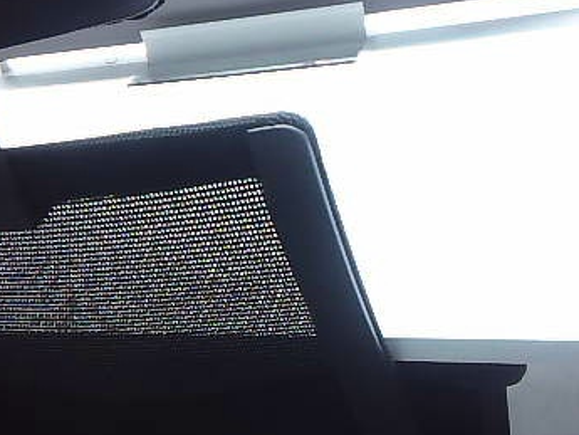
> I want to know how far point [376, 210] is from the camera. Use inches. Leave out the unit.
29.2
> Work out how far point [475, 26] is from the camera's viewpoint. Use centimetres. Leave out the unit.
110.0
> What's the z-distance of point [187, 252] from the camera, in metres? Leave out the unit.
0.494
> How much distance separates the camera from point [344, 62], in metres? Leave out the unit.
1.092
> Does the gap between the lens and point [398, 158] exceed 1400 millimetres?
No.
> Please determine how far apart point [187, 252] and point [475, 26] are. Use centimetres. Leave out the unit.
75.3
